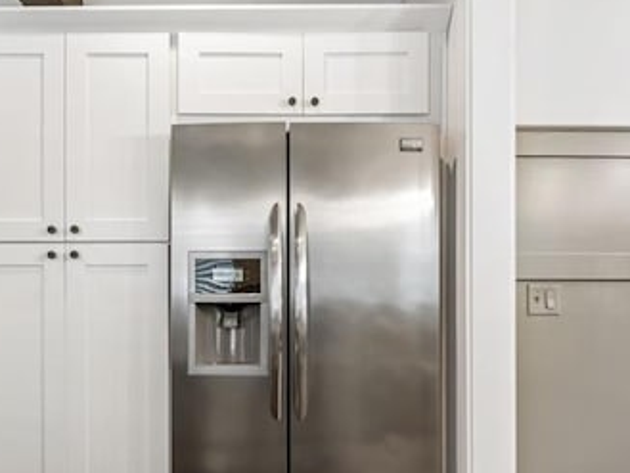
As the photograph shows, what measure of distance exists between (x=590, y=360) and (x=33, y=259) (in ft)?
6.94

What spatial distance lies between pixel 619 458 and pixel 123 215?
6.75 ft

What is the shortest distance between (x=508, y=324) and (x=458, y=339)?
0.57ft

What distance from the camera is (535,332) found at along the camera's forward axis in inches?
106

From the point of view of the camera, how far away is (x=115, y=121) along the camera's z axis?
2668 millimetres

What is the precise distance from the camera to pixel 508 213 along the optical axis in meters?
2.45

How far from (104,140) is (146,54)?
1.19ft

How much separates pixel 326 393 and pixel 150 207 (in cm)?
96

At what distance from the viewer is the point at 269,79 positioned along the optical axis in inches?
108

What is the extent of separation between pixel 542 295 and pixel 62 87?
1.96 metres

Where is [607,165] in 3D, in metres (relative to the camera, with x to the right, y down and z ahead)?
(1.07, -0.25, 2.76)

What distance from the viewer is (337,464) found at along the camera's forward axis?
2.40 meters

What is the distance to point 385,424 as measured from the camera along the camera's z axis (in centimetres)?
243

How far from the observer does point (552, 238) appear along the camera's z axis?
272 cm

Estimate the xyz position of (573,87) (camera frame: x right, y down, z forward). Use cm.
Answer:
(92, -53, 271)

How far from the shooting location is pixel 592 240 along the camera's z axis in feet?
8.98

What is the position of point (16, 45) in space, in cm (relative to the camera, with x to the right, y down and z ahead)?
(-113, -72, 266)

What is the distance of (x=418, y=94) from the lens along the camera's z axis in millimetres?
2761
